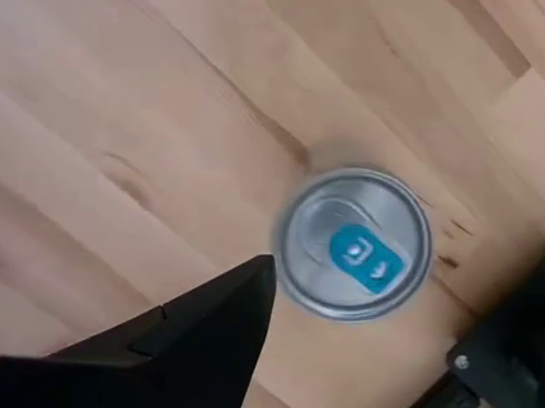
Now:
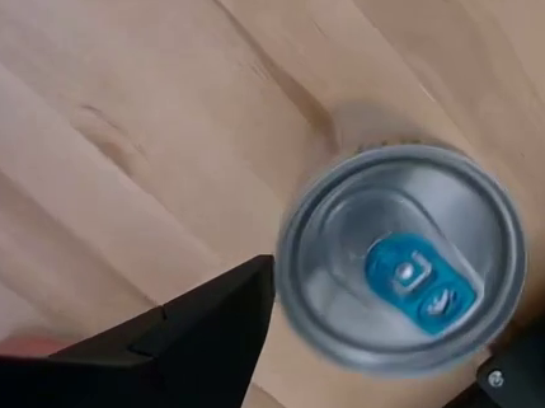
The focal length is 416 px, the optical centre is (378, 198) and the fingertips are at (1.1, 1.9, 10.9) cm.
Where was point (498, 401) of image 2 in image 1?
[466, 381]
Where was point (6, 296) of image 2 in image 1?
[39, 315]
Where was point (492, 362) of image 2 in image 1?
[457, 348]
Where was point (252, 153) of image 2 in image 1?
[245, 183]
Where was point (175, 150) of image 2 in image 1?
[181, 184]
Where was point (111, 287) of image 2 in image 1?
[123, 298]
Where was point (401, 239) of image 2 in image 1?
[350, 229]
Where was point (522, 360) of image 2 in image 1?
[484, 345]
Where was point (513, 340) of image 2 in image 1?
[474, 326]
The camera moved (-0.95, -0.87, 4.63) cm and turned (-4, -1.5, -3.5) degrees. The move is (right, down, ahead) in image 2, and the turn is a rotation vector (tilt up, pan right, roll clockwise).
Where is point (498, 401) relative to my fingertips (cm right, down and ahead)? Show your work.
In image 1: (466, 381)
Lens distortion: small
Corrected for the turn = (466, 381) rotated by (4, 1.5, 3.5) degrees = (465, 353)
Parallax in y = 353 - 401 = -48 px
Pixels from centre = 353 - 198 = 155 px
Depth = (focal length * move down - pixels from centre * move ahead) / parallax = (416 * (-0.87) - 155 * 4.63) / (-48) = (-361.92 - 717.65) / (-48) = -1079.57 / (-48) = 22.5 cm
Right of the camera = (x - centre x) * depth / focal length = (498 - 378) * 22.5 / 416 = 6.5 cm
Down from the camera = (y - centre y) * depth / focal length = (401 - 198) * 22.5 / 416 = 11.0 cm
From the fingertips = (right, down, depth) - fingertips = (6.5, 11.0, 22.5) - (1.1, 1.9, 10.9) = (5.4, 9.1, 11.6) cm
Between the fingers? no
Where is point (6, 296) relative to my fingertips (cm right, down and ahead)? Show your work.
In image 1: (39, 315)
Lens distortion: small
Corrected for the turn = (39, 315) rotated by (4, 1.5, 3.5) degrees = (56, 262)
Parallax in x = 56 - 6 = 50 px
Pixels from centre = 56 - 378 = -322 px
Depth = (focal length * move right - pixels from centre * move ahead) / parallax = (416 * (-0.95) - (-322) * 4.63) / 50 = (-395.2 - (-1490.86)) / 50 = 1095.66 / 50 = 21.9 cm
Right of the camera ≈ -19.8 cm
Down from the camera ≈ 5.2 cm
From the fingertips = (right, down, depth) - fingertips = (-19.8, 5.2, 21.9) - (1.1, 1.9, 10.9) = (-20.9, 3.3, 11.0) cm
Between the fingers? no
